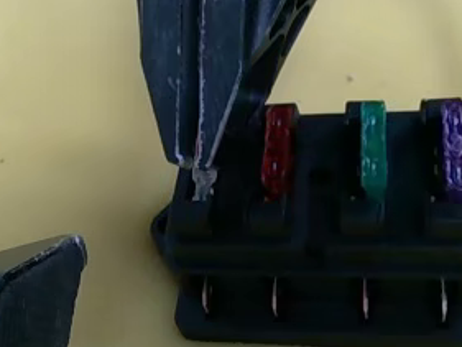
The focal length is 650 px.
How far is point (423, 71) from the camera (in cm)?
17.4
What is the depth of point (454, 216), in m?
0.12
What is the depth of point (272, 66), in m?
0.12
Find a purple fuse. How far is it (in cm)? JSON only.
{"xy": [459, 138], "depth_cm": 12.0}
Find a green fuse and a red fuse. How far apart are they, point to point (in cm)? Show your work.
Green fuse: at (372, 112), depth ≈ 11.9 cm
Red fuse: at (280, 120), depth ≈ 12.1 cm
Difference in the image plane ≈ 1.7 cm
Depth difference = 12.1 - 11.9 = 0.2 cm
Total distance = √(difference in the image plane² + depth difference²) = √(1.7² + 0.2²) = 1.7 cm
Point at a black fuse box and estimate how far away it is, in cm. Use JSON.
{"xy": [334, 260], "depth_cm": 12.2}
